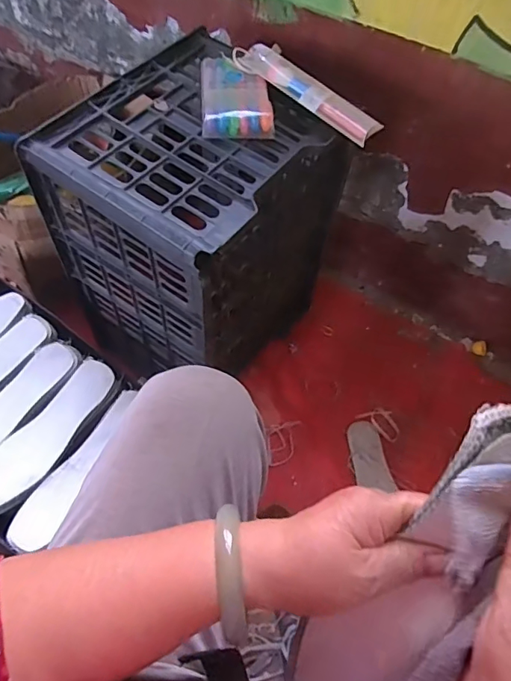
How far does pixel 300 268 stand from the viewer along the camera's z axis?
0.854 meters

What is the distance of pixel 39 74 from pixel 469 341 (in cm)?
110.2

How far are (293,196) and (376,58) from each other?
0.250 metres

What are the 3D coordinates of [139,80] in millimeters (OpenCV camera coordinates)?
(-150, -335, 636)

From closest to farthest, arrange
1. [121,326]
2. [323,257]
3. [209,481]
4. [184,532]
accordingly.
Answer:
[184,532] → [209,481] → [121,326] → [323,257]

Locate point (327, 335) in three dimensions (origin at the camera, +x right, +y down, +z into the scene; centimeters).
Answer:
(14.7, -1.0, 100.8)

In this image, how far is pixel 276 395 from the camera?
931 millimetres

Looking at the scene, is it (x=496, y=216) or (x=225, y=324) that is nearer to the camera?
(x=225, y=324)

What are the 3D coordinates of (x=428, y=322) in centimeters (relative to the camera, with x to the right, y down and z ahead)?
(37.1, -3.9, 106.1)

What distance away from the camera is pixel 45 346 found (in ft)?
2.410

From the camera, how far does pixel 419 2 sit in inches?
24.95

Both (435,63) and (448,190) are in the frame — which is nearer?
(435,63)

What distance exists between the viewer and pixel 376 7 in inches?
26.03

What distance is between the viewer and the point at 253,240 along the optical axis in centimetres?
62.6

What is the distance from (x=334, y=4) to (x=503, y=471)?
68.4 centimetres

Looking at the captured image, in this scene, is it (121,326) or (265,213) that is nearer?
(265,213)

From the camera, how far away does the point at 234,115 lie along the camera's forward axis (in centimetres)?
58.7

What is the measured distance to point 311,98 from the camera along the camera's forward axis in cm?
60.6

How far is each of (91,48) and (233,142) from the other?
56.3 cm

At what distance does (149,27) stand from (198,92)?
0.327m

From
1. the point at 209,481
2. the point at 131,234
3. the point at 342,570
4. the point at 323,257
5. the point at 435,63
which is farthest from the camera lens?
the point at 323,257

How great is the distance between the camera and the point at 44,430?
0.675 m

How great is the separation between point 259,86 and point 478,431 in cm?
52.5
